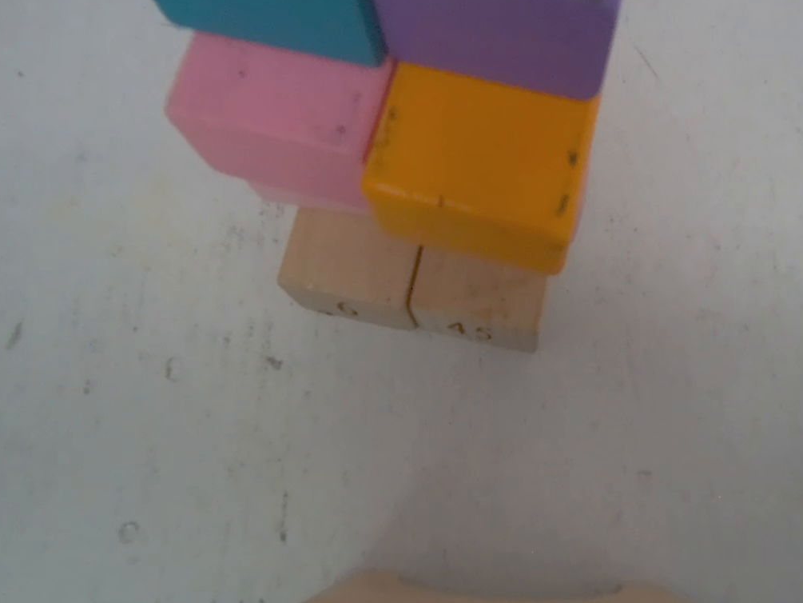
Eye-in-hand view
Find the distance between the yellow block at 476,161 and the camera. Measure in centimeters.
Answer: The yellow block at 476,161 sits about 7cm away.
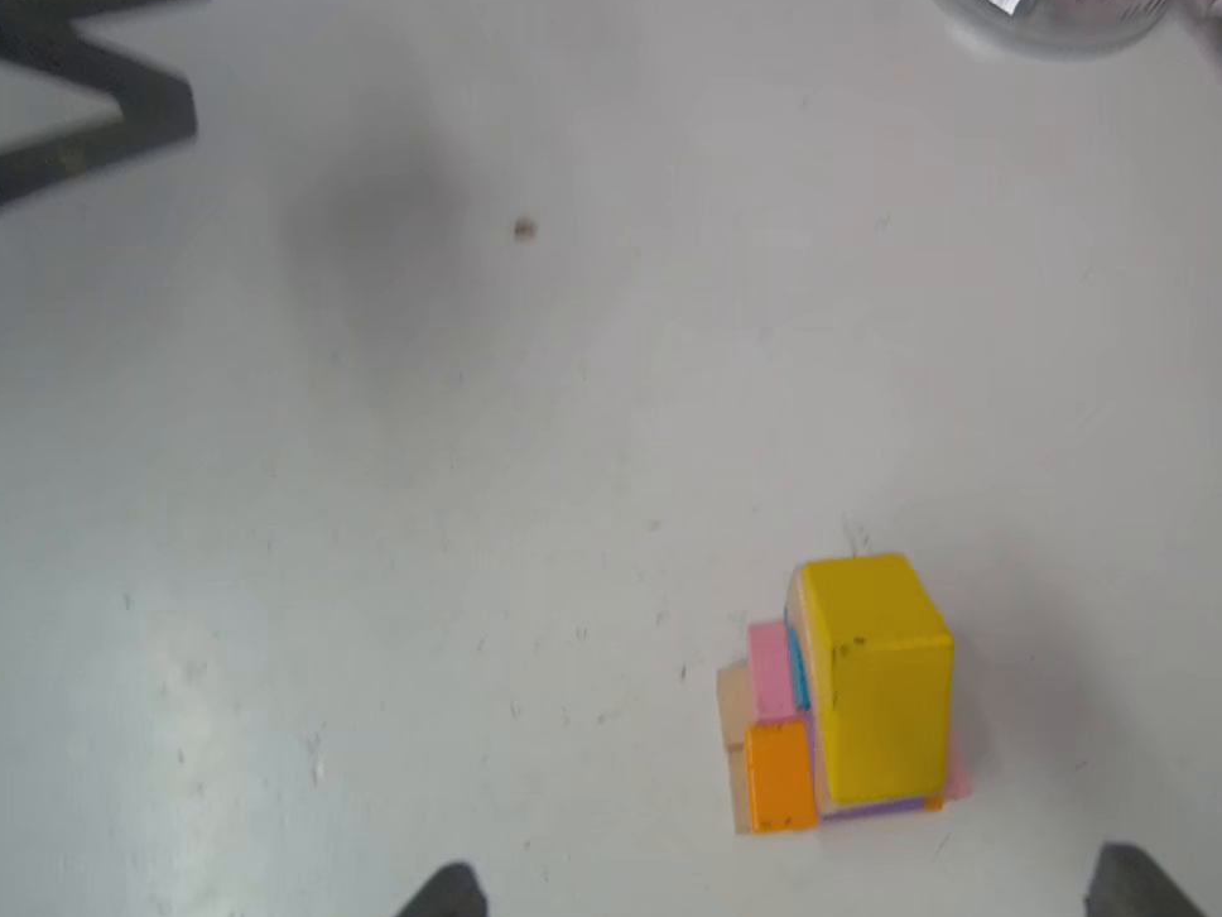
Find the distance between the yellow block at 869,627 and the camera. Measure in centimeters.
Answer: The yellow block at 869,627 sits about 20cm away.
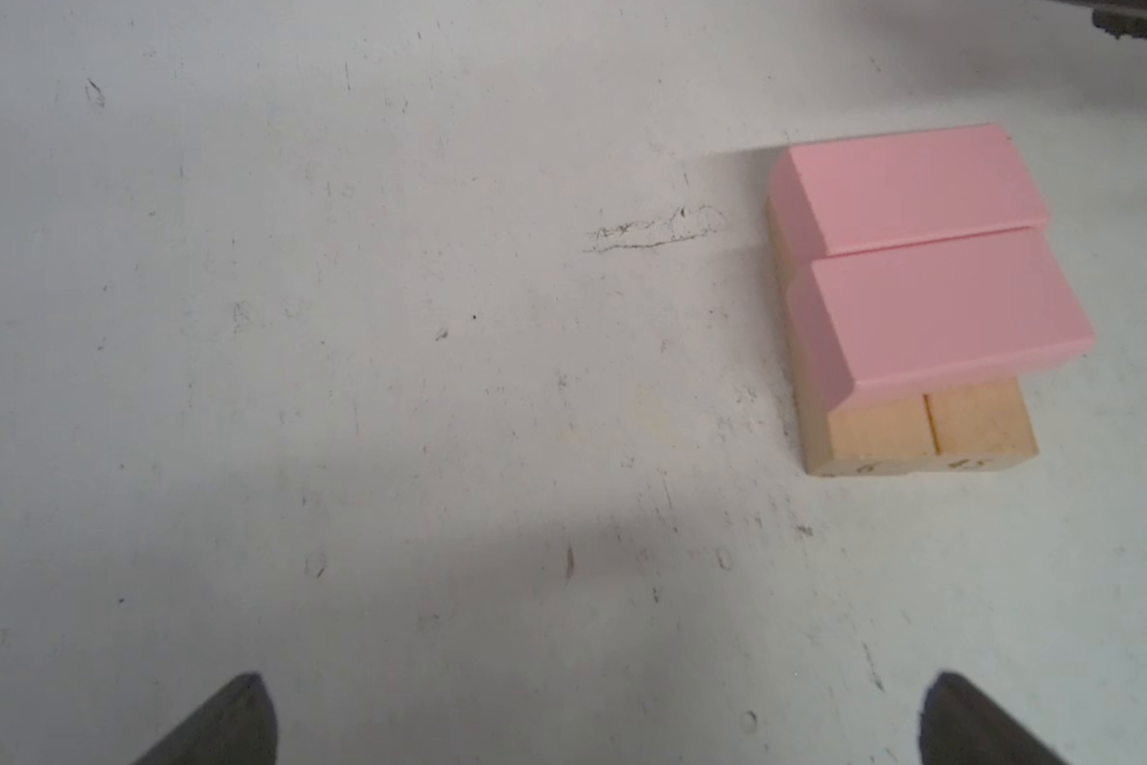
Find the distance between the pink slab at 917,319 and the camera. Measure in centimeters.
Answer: The pink slab at 917,319 sits about 14cm away.
